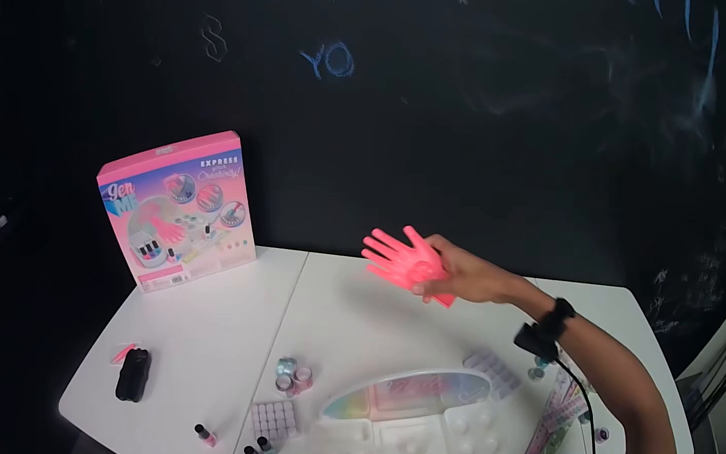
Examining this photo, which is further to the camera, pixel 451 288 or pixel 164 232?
pixel 164 232

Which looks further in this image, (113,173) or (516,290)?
(113,173)

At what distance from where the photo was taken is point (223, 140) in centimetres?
55.6

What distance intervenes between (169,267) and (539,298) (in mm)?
702

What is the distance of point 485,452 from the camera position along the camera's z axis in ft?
1.11

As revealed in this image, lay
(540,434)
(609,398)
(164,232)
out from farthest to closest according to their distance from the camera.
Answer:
1. (164,232)
2. (540,434)
3. (609,398)

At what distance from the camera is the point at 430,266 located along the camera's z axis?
0.45 m

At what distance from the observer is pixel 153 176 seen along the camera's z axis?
19.60 inches

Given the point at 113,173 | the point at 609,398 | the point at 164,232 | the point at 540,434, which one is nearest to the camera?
the point at 609,398

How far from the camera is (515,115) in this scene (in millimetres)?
528

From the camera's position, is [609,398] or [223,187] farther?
[223,187]

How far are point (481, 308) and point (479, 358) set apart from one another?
5.03 inches

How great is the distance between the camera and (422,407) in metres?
0.41

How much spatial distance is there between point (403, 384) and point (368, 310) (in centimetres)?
19.8

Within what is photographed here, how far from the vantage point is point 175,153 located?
516 millimetres

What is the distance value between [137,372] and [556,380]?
790 millimetres

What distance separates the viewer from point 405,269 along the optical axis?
18.31 inches

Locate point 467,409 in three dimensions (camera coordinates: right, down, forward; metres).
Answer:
(0.165, 0.272, 0.400)

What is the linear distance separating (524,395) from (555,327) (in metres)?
0.18

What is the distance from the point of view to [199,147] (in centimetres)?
53.6

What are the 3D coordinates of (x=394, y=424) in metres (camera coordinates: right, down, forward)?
(0.050, 0.281, 0.386)

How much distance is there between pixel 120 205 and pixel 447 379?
0.68 meters

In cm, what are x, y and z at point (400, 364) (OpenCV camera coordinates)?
(6.8, 23.7, 51.0)
